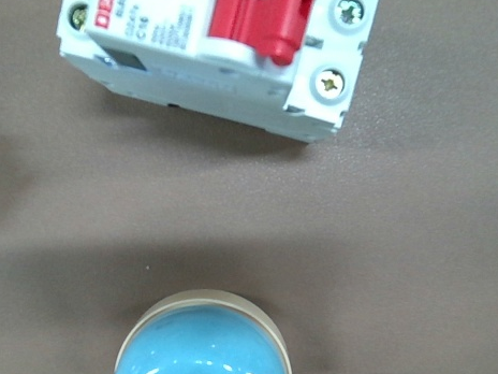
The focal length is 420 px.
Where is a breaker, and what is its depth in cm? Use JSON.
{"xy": [267, 58], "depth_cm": 8.0}
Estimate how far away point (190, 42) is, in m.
0.082
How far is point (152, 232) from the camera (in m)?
0.150
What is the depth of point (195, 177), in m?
0.148
